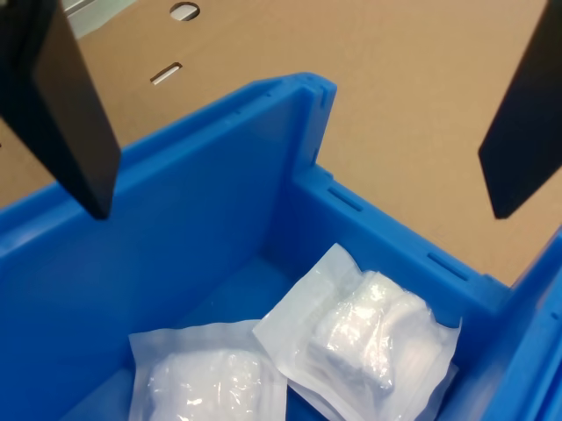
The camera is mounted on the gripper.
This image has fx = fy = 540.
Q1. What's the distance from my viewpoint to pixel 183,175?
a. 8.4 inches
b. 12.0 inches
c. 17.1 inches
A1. a.

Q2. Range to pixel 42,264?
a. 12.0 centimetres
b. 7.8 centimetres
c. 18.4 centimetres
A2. c.

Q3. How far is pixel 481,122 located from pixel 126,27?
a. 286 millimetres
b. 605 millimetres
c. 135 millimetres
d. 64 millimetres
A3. a.

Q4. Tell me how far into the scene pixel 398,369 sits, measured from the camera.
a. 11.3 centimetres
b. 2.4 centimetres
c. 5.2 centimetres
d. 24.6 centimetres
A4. d.

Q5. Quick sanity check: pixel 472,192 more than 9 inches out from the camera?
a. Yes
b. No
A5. a.

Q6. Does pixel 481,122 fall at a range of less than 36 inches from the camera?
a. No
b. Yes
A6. b.

